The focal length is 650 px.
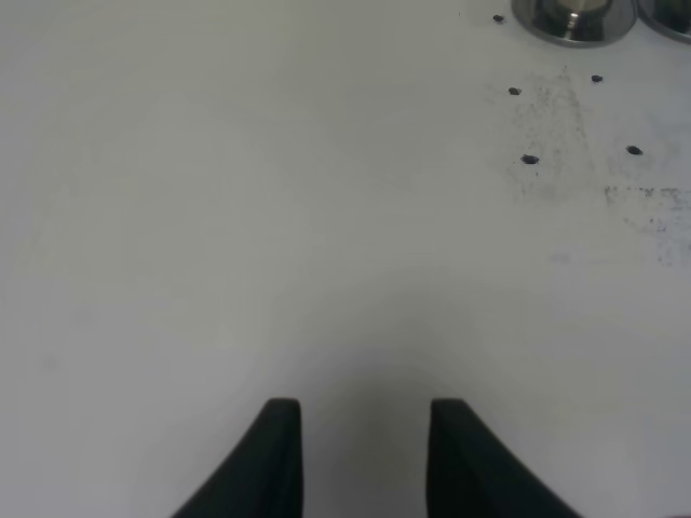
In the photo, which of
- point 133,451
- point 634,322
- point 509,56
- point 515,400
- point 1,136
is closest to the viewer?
point 133,451

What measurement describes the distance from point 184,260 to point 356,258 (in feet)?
0.310

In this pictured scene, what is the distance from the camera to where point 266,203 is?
382 millimetres

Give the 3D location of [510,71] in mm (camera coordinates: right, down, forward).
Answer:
(108, -131, 450)

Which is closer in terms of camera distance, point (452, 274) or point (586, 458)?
point (586, 458)

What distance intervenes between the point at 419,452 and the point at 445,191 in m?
0.158

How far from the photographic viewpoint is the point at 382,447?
1.004ft

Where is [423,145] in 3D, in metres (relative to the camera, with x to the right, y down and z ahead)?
(0.045, -0.074, 0.412)

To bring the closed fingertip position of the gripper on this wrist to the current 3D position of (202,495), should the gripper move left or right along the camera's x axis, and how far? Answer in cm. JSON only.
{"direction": "left", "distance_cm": 2.3}

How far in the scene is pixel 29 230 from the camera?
366mm

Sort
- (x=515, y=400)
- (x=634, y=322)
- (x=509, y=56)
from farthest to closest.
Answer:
(x=509, y=56) → (x=634, y=322) → (x=515, y=400)

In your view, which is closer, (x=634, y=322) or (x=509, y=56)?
(x=634, y=322)

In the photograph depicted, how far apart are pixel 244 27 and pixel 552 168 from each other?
0.779ft

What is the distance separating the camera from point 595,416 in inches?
12.52

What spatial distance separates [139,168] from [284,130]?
0.091 meters

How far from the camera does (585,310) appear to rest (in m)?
0.350

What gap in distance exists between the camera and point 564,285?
14.08 inches

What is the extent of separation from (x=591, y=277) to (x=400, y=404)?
131 millimetres

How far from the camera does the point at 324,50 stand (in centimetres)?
45.8

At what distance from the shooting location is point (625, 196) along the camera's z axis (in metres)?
0.392

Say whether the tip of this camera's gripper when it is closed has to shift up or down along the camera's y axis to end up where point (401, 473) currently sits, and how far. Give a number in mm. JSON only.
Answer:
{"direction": "down", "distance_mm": 66}

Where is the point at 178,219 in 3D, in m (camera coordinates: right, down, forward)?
(-0.098, -0.025, 0.373)

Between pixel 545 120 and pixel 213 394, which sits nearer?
pixel 213 394

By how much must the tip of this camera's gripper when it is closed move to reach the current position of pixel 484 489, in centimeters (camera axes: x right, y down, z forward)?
(1.4, 0.0, -3.5)

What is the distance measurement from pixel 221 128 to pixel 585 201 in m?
0.227

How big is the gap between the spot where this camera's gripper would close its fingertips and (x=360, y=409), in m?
0.196

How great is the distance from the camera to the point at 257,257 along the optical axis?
36.1 centimetres
